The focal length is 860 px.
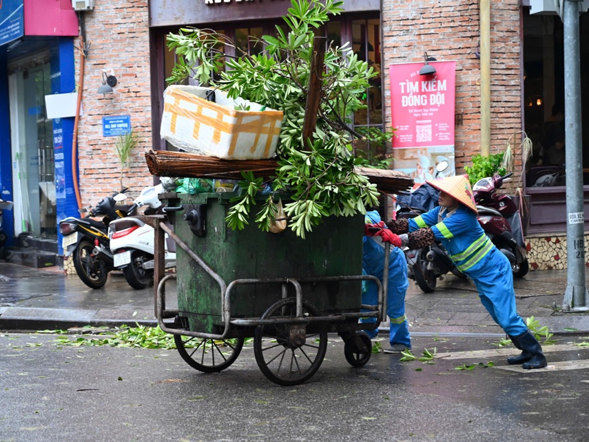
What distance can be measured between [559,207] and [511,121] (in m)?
1.40

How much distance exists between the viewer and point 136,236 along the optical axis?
10.6 m

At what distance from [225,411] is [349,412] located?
0.72 m

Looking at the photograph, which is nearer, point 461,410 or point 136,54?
point 461,410

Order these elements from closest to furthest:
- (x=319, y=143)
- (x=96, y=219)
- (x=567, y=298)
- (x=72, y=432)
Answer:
(x=72, y=432)
(x=319, y=143)
(x=567, y=298)
(x=96, y=219)

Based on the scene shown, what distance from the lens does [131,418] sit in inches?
191

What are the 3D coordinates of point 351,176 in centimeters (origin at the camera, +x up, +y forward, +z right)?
(29, 557, 37)

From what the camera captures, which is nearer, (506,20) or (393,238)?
(393,238)

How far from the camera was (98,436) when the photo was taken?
4.49 metres

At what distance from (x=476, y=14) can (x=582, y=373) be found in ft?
22.2

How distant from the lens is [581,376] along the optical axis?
5826mm

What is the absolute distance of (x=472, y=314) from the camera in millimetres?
8678

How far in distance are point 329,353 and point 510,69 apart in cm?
605

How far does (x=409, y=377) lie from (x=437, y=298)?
366 centimetres

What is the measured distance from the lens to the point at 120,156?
12.5 metres

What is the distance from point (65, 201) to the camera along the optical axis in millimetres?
13137

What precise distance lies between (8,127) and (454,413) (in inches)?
511

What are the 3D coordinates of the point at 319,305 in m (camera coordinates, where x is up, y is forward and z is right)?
(-0.58, 5.87, 0.17)

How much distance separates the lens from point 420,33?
11.6 m

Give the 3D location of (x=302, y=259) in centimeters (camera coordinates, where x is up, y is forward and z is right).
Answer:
(-26, 576, 6)

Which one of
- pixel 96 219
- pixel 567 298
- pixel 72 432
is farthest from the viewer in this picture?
pixel 96 219

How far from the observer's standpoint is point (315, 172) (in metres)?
5.48

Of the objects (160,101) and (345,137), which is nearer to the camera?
(345,137)
